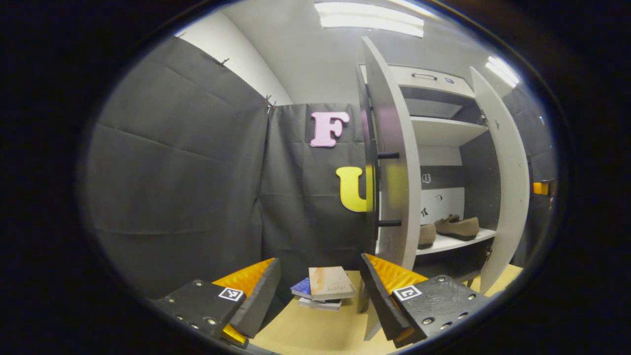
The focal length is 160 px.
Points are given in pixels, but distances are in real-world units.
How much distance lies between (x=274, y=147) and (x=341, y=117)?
1.945 feet

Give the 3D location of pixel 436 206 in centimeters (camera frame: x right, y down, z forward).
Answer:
(60.3, 14.6, 60.5)

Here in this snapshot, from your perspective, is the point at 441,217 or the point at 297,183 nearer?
the point at 441,217

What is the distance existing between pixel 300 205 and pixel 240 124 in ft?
2.377

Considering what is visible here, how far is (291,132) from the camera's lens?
1.134 m

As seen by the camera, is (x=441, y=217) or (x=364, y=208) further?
(x=364, y=208)

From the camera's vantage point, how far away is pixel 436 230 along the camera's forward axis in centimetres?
48.4

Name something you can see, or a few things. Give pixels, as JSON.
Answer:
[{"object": "wooden floor", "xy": [315, 330]}, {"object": "white shoe cabinet", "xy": [434, 79]}]

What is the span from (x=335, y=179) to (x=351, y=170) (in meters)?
0.128

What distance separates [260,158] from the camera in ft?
3.481

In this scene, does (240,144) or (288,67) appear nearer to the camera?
(240,144)

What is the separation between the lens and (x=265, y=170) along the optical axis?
105.6 cm

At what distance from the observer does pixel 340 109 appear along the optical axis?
1.189 m

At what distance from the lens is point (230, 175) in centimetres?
79.7

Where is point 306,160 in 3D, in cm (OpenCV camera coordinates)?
(-5.8, -15.5, 109.3)

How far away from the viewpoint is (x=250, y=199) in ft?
3.039

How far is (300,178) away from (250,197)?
363mm

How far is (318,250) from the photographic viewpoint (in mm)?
951
